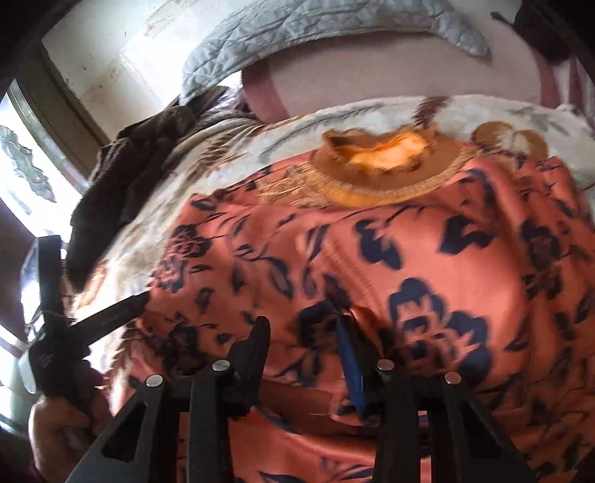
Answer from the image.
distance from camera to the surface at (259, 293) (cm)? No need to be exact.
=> Its depth is about 14 cm.
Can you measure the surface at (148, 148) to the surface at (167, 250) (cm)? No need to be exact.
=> The distance is about 44 cm.
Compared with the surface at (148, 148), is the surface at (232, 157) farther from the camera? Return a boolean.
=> False
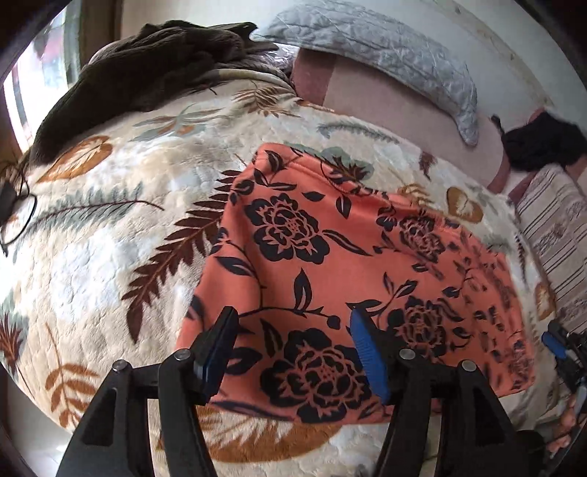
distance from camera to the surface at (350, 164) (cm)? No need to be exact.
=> Its depth is about 33 cm.
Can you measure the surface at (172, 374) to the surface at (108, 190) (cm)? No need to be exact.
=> The distance is about 25 cm.
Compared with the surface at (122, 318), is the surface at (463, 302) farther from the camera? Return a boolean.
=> True
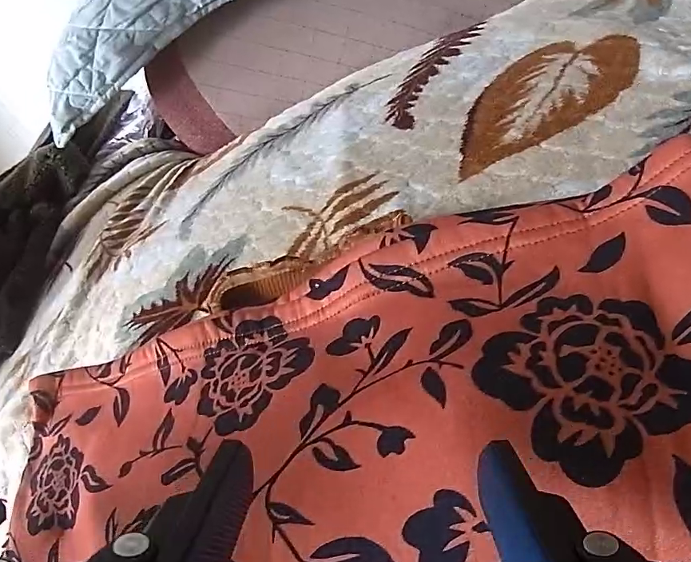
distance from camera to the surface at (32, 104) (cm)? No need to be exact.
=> Its depth is about 90 cm.
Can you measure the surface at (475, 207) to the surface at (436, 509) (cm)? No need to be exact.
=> The distance is about 18 cm.
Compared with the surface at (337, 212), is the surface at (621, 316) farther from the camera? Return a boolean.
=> False
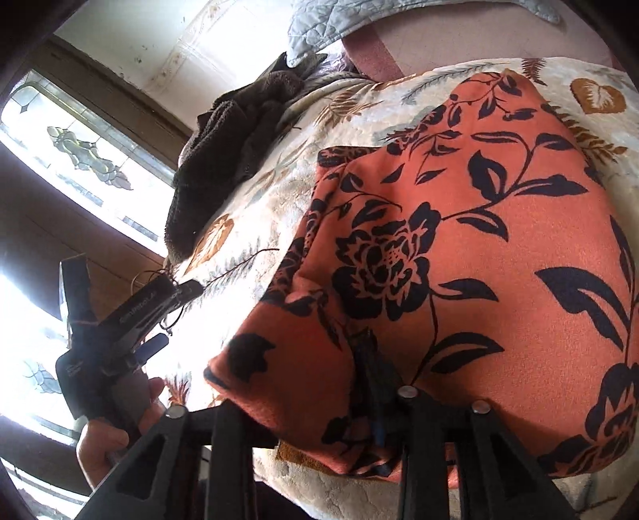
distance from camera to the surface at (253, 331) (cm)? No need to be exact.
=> Its depth is about 8 cm.
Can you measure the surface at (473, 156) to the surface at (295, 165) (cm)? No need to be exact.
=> The distance is about 28 cm.
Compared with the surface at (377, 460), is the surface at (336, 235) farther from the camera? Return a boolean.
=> True
